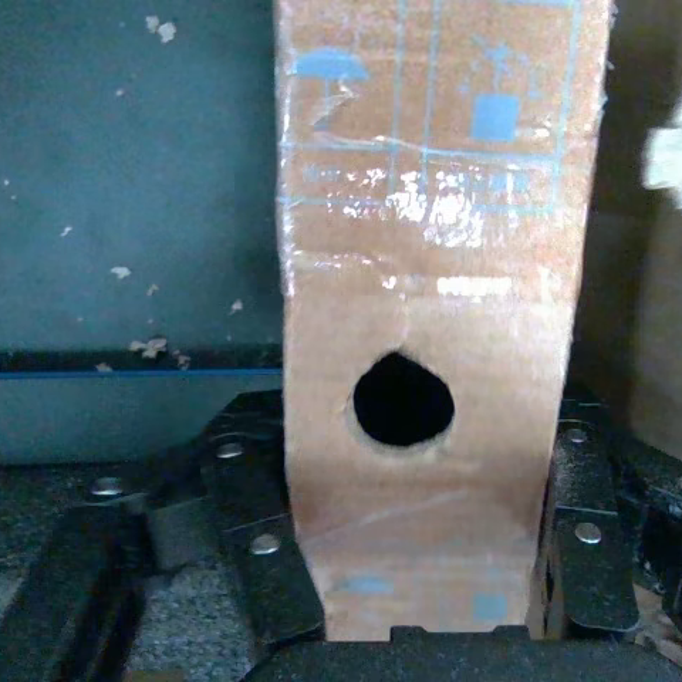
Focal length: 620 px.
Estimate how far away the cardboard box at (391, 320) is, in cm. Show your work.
Actual size: about 4.7 cm
Endpoints: (284, 320), (571, 320)
Size in the image = 571 - 284 = 287 px
Distance from the camera = focal length * actual size / size in the image = 620 * 4.7 / 287 = 10.2 cm
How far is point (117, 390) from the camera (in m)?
0.238
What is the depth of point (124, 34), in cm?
21.0
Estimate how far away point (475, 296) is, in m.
0.099
